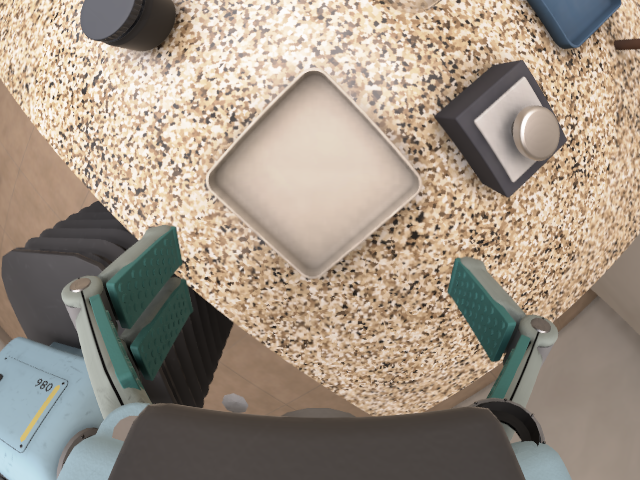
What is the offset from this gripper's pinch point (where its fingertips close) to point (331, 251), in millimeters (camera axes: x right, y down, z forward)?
(13, -3, 190)

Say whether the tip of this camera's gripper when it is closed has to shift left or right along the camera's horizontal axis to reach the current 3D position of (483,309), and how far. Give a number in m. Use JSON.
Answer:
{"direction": "right", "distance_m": 0.061}

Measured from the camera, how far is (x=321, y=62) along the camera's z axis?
25.1 centimetres

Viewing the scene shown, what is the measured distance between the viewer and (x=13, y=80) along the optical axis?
0.764 feet

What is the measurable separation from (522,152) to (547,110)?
0.135ft

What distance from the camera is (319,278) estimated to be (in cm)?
34.0

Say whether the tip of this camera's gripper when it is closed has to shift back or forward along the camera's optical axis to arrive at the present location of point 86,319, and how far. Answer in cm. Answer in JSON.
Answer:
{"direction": "back", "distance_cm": 6.9}

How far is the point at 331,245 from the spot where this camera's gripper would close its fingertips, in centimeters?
18.9

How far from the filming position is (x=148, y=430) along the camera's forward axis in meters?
0.018

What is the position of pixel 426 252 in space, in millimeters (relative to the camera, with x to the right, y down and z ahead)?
(116, 14, 325)

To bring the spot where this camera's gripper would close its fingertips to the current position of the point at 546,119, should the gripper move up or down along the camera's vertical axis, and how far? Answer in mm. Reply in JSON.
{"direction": "up", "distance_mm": 107}

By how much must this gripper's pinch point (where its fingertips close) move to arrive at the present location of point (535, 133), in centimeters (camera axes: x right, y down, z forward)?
(16.4, -9.6, 5.4)

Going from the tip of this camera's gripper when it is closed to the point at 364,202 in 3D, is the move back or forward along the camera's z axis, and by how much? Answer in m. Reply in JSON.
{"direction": "forward", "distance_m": 0.169}

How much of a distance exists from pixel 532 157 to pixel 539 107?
0.040 meters

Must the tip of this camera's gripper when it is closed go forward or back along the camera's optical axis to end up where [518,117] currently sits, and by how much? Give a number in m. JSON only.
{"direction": "forward", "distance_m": 0.057}

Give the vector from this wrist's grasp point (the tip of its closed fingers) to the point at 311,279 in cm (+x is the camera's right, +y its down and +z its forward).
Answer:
(-0.9, 2.9, 20.9)

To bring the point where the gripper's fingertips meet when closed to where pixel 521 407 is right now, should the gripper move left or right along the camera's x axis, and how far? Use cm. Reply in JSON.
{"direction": "right", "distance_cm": 3.7}

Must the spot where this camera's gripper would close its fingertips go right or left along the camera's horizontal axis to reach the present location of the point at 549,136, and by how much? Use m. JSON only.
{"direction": "right", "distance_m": 0.179}

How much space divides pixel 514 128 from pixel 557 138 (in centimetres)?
4.1

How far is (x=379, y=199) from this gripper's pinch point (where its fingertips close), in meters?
0.186
